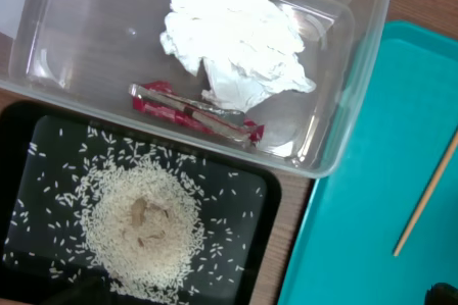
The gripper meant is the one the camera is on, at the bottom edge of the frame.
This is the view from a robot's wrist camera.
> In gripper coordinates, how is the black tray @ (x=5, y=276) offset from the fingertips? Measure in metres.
left 0.273; down 0.169; forward 0.190
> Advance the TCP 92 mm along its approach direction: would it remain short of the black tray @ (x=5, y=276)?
Yes
